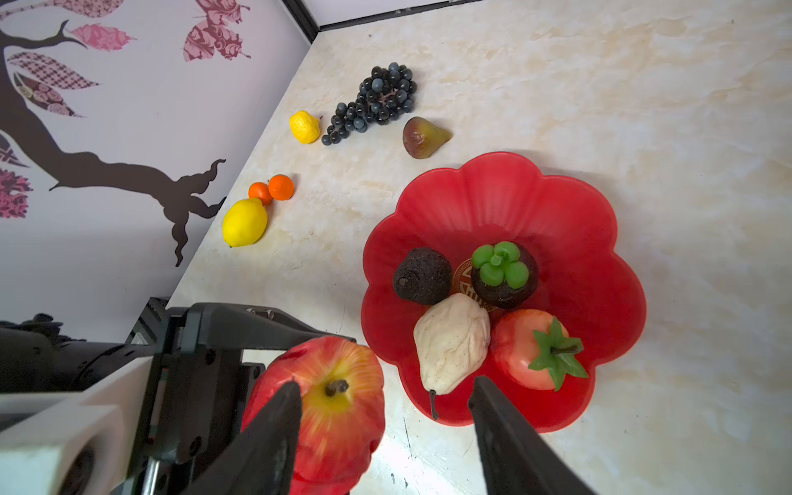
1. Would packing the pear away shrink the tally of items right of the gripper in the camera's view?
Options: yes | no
yes
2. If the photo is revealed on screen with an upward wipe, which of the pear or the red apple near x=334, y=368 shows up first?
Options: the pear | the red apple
the red apple
